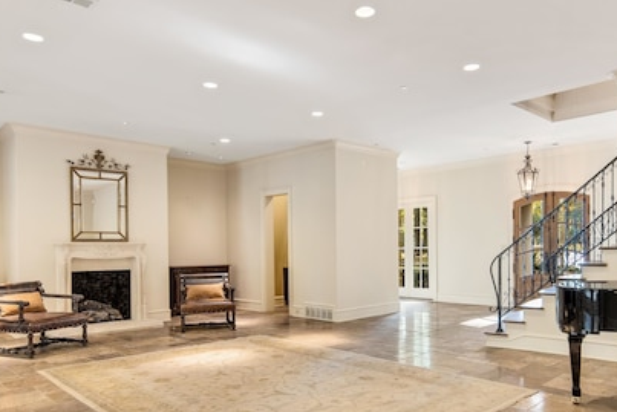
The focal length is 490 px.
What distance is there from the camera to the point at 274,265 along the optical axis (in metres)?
10.5

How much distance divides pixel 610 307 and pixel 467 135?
497 centimetres

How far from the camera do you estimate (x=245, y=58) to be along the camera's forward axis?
4.80m

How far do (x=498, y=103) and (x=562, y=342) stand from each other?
118 inches

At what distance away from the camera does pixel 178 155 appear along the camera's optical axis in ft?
31.7

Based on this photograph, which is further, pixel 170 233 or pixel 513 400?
pixel 170 233

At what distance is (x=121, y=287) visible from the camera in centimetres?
823

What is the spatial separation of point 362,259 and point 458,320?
6.37 ft

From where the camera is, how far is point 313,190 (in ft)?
28.1

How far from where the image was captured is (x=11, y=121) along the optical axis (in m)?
7.23

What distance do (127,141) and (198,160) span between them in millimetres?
1823

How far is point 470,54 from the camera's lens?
4.59 meters

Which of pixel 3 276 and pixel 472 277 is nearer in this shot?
pixel 3 276

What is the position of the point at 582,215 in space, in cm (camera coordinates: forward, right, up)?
(844, 496, -17)

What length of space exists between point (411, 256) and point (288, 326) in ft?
15.3

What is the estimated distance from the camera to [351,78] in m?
5.29

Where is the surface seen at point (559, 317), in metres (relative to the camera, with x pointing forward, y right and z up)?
(3.52, 1.93, -0.86)

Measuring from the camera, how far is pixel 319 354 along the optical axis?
17.8 feet

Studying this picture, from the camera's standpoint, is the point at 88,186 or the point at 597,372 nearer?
the point at 597,372

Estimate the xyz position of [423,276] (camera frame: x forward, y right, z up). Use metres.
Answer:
(10.88, 2.65, -1.63)

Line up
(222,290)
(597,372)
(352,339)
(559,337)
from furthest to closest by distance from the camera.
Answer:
(222,290), (352,339), (559,337), (597,372)

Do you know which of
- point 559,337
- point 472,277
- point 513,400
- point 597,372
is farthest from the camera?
point 472,277

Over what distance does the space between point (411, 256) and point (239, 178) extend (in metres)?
4.29
